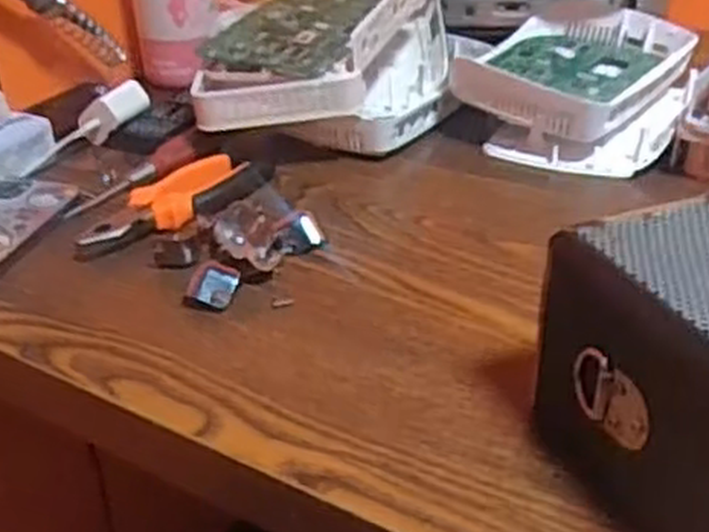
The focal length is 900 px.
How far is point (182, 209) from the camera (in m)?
0.592
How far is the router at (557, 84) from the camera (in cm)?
67.9
